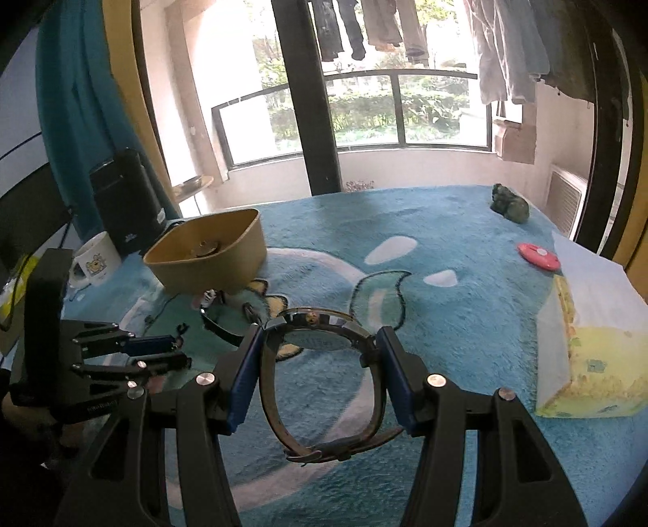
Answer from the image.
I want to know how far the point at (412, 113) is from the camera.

1448mm

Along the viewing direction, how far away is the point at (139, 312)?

261mm

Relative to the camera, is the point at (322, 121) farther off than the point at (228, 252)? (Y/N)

Y

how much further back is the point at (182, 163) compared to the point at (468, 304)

1435mm

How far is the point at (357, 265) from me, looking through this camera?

254mm

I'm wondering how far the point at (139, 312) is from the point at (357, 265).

285mm

